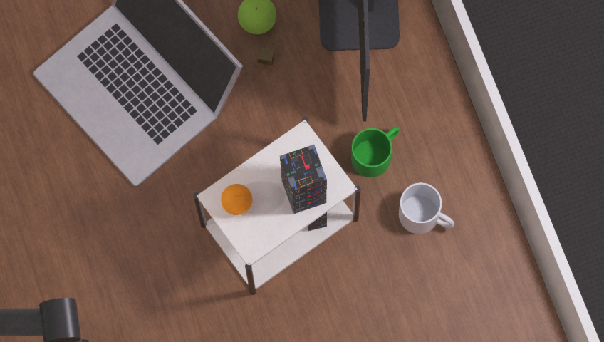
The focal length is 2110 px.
The direct distance between the laptop near (142, 82) and the box near (303, 179) works out to 0.65 m.
Seen from the camera, the laptop near (142, 82) lies at a depth of 4.49 m.
The box near (303, 179) appears at a camera distance of 3.97 m.
The distance from the camera to the spot at pixel (488, 331) comes out to 4.36 m.
